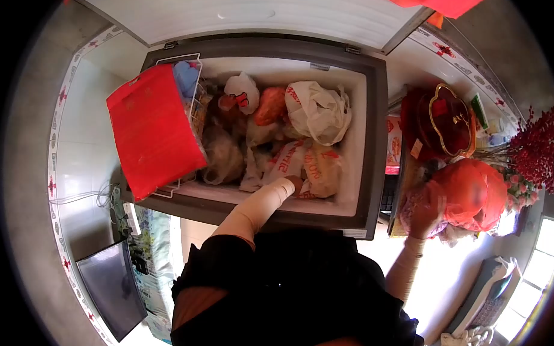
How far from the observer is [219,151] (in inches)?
27.56

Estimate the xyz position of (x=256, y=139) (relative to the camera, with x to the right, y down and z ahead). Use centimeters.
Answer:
(-8.8, -13.8, 76.2)

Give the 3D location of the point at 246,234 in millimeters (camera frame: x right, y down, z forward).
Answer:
(-52, 105, 304)

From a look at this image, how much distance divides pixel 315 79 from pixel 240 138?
1.489ft

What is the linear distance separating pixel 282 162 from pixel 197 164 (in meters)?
0.345

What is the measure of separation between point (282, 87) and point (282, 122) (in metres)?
0.154

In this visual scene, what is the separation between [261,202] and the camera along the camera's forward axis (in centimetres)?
37.9

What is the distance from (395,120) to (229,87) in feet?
2.830

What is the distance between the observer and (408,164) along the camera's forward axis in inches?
22.64

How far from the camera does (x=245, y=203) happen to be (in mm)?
383

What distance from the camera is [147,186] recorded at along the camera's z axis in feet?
1.511

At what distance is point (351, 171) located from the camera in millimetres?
535

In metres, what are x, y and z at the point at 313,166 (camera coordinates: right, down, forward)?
(0.124, -0.022, 0.627)

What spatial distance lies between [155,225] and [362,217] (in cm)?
107.0

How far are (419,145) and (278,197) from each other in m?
0.577

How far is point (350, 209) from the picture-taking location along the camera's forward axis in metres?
0.509

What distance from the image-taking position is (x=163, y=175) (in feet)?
1.555

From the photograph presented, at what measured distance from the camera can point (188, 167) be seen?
0.489 metres
